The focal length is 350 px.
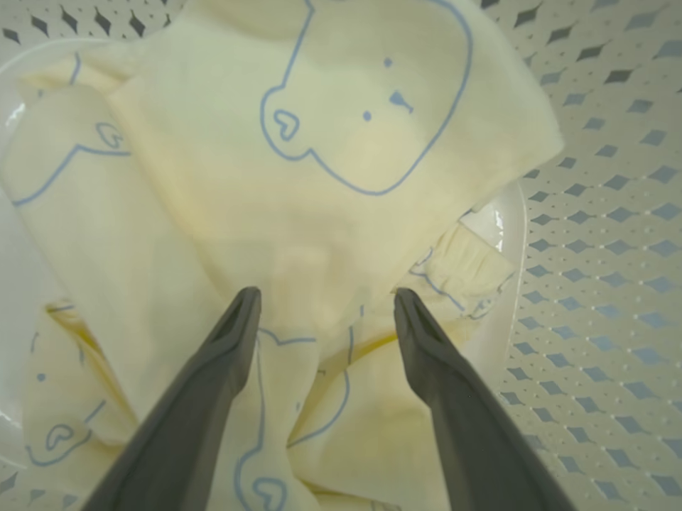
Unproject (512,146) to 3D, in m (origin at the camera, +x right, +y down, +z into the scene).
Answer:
(0.060, -0.038, 0.123)

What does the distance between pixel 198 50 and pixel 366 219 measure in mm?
83

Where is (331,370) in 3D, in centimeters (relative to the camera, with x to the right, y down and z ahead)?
(-0.4, 5.1, 15.6)

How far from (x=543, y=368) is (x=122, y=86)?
0.211 meters

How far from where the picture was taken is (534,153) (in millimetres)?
121

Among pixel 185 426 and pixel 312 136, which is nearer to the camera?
pixel 185 426

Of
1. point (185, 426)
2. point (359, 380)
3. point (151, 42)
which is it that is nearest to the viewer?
point (185, 426)

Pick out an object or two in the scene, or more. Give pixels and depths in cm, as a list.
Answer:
- clothes [300, 177]: 12.7 cm

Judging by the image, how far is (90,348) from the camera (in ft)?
0.418

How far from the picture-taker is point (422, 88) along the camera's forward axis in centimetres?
11.5

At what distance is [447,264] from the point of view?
15.6 centimetres

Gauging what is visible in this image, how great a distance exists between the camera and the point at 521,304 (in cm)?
18.2

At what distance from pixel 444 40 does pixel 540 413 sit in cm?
16.1

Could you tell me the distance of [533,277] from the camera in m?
0.176

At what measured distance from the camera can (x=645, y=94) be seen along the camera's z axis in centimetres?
10.9

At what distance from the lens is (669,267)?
0.121 m

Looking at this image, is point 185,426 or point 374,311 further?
point 374,311
